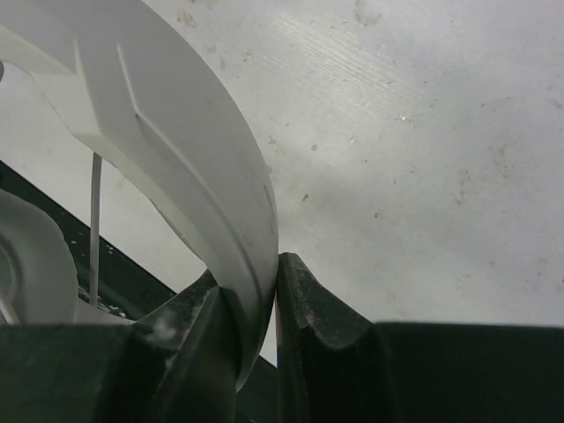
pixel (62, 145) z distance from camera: 374 millimeters.
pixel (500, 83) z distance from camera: 288 millimeters.
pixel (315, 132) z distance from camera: 322 millimeters.
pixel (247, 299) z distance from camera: 104 millimeters.
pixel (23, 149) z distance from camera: 385 millimeters.
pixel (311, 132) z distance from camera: 323 millimeters.
